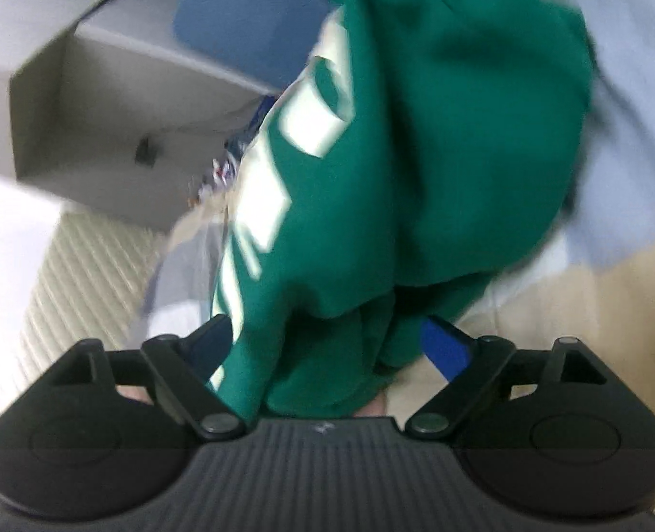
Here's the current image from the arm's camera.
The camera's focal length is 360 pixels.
A string stretched from the spot at (133,54) to the spot at (129,99) would measure 208 mm.
A string stretched from the spot at (83,282) to the spot at (142,316) would measure 396 mm.
A string stretched from the spot at (512,481) to the spot at (210,186) would measure 1443 mm.
Ranking the spot at (83,282) and the spot at (129,99) by depth, the farther comes out as the spot at (129,99).
The estimated depth of the spot at (512,481) from the camera is 42 mm.
Seen from the camera, the spot at (133,54) lies at a depth of 991 mm.
Between the spot at (138,26) and the spot at (142,316), the object deeper in the scene is the spot at (138,26).
